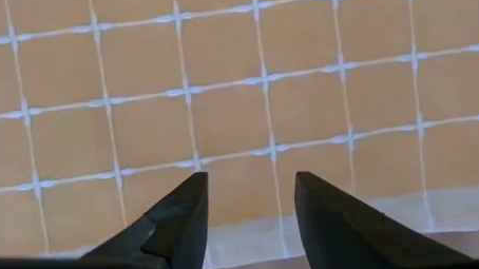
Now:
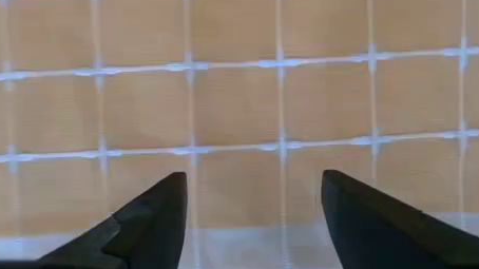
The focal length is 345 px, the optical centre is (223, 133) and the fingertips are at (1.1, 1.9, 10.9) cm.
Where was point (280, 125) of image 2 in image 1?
[269, 132]
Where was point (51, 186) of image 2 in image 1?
[76, 207]
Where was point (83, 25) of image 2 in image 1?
[90, 63]
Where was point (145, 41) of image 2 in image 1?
[147, 72]
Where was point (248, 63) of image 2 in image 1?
[236, 82]
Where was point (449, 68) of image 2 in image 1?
[405, 71]
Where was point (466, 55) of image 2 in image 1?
[417, 59]
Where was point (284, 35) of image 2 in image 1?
[265, 55]
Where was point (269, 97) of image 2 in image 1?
[257, 109]
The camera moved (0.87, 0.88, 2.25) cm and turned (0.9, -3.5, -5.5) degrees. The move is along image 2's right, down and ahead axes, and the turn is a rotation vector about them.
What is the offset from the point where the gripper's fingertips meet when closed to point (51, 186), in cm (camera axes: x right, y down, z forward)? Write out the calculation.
Match in image 1: (76, 207)
Lens distortion: small
With the camera's turn undone = (76, 207) rotated by (-0.9, 3.5, 5.5) degrees = (93, 198)
Shift in x = 93 - 51 = 42 px
Pixels from centre = 93 - 223 = -130 px
Depth = (focal length * move right - pixels from centre * move ahead) / shift = (345 * 0.87 - (-130) * 2.25) / 42 = (300.15 - (-292.5)) / 42 = 592.65 / 42 = 14.1 cm
Right of the camera = (x - centre x) * depth / focal length = (51 - 223) * 14.1 / 345 = -7.0 cm
Down from the camera = (y - centre y) * depth / focal length = (186 - 133) * 14.1 / 345 = 2.2 cm
From the fingertips = (right, down, depth) - fingertips = (-7.0, 2.2, 14.1) - (1.1, 1.9, 10.9) = (-8.1, 0.3, 3.2) cm
Between the fingers? no
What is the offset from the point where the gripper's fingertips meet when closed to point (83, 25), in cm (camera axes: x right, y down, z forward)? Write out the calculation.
Match in image 1: (90, 63)
Lens distortion: small
With the camera's turn undone = (90, 63) rotated by (-0.9, 3.5, 5.5) degrees = (121, 59)
Shift in x = 121 - 83 = 38 px
Pixels from centre = 121 - 223 = -102 px
Depth = (focal length * move right - pixels from centre * move ahead) / shift = (345 * 0.87 - (-102) * 2.25) / 38 = (300.15 - (-229.5)) / 38 = 529.65 / 38 = 13.9 cm
Right of the camera = (x - centre x) * depth / focal length = (83 - 223) * 13.9 / 345 = -5.6 cm
Down from the camera = (y - centre y) * depth / focal length = (25 - 133) * 13.9 / 345 = -4.4 cm
From the fingertips = (right, down, depth) - fingertips = (-5.6, -4.4, 13.9) - (1.1, 1.9, 10.9) = (-6.7, -6.3, 3.0) cm
Between the fingers? no
